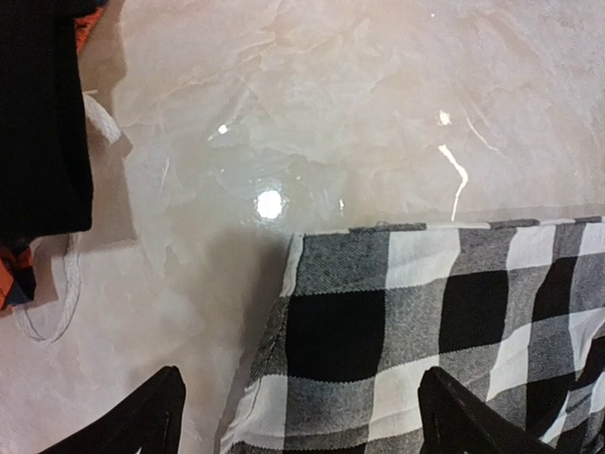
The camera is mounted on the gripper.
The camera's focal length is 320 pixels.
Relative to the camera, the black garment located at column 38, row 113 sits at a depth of 69 mm.
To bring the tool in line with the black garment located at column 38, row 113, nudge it left.
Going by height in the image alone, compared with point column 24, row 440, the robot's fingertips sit higher.
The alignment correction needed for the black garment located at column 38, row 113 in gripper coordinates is 78 mm to the left and 86 mm up.
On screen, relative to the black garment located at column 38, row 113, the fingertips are lower.
